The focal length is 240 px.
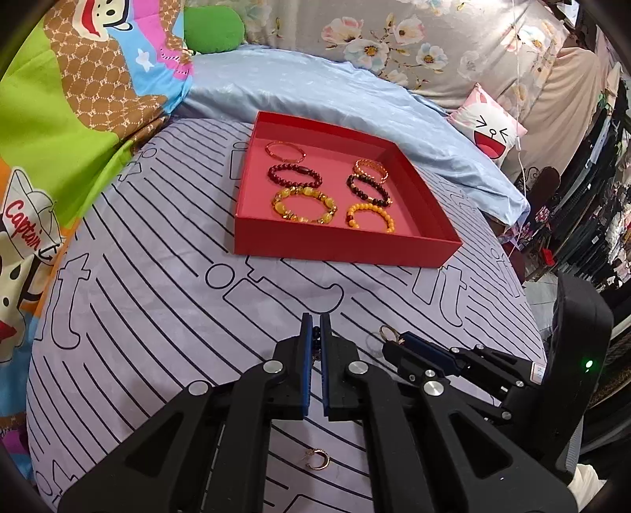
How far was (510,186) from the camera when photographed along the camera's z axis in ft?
2.31

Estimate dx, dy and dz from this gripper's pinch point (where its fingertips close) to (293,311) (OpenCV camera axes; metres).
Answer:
(-0.018, 0.011, 0.066)

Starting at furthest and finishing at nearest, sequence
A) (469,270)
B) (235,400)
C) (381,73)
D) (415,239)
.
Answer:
1. (381,73)
2. (469,270)
3. (415,239)
4. (235,400)

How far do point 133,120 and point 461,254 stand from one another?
540 millimetres

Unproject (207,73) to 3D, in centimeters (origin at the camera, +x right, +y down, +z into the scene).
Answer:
(-26.9, -45.6, 43.2)

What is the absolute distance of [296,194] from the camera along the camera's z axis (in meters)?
0.29

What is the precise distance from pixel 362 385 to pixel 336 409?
0.46 inches

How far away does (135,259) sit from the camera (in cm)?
17.4

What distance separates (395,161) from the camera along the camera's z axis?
0.38 metres

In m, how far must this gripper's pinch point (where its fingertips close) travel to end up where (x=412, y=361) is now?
0.08

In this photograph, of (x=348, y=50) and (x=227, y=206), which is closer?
(x=227, y=206)

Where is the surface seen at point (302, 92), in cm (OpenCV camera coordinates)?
(-3.0, -37.8, 47.1)

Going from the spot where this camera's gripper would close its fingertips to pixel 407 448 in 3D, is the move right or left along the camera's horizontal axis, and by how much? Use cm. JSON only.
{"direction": "right", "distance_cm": 2.3}

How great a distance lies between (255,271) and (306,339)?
0.12 metres

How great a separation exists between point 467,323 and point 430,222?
139mm

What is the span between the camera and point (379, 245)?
222 millimetres

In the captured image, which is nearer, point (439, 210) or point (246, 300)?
point (246, 300)

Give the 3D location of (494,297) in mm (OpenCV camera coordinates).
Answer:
(263, 61, 282)

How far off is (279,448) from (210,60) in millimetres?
928

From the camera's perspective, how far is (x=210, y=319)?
0.17m

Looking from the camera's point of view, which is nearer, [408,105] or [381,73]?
[408,105]

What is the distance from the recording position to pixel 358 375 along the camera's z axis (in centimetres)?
7.3

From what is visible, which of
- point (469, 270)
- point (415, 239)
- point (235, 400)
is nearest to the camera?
point (235, 400)

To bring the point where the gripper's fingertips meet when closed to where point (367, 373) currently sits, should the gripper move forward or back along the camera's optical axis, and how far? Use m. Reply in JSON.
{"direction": "back", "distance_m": 0.057}

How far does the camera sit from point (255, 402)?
0.200ft

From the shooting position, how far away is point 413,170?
1.090 ft

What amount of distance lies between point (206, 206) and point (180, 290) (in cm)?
10.1
